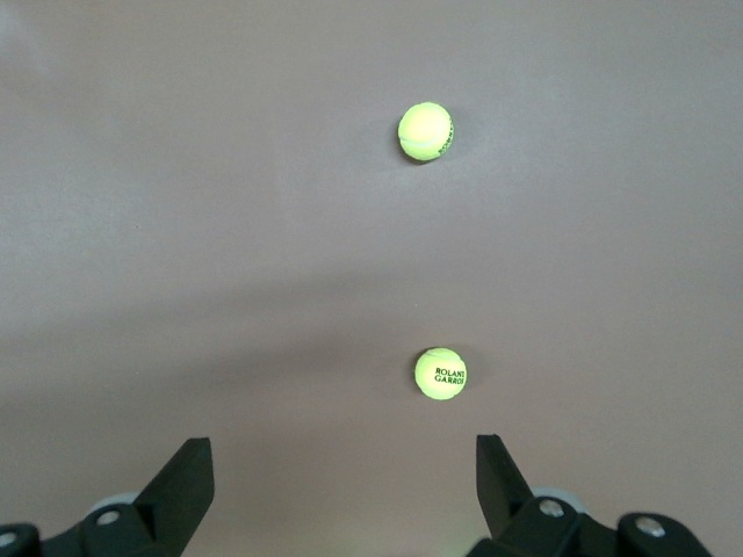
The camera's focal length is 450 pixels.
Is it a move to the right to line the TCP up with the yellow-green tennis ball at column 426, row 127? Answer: yes
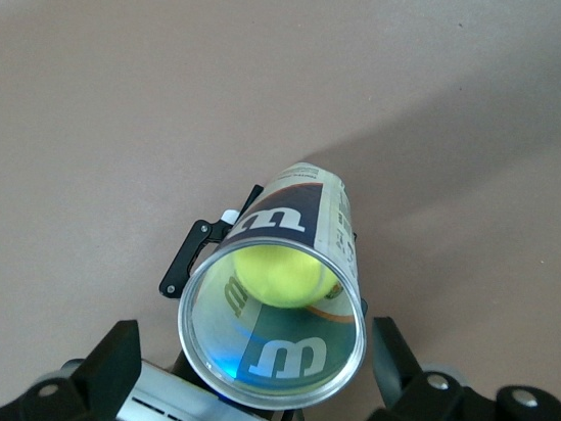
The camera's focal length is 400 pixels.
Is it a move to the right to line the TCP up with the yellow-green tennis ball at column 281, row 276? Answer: yes
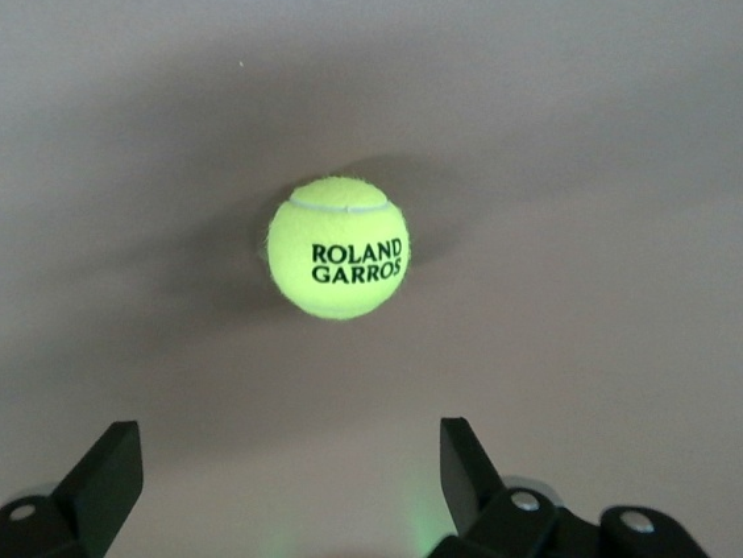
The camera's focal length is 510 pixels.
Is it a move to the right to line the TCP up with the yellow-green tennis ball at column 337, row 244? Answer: yes
